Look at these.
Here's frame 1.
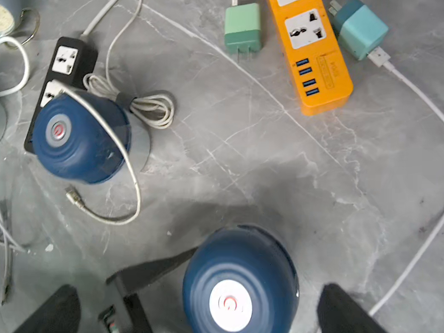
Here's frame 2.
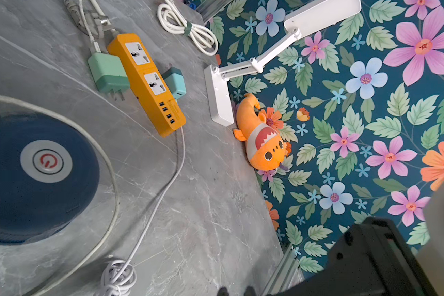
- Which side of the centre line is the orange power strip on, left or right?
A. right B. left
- B
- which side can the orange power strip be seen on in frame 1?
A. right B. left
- A
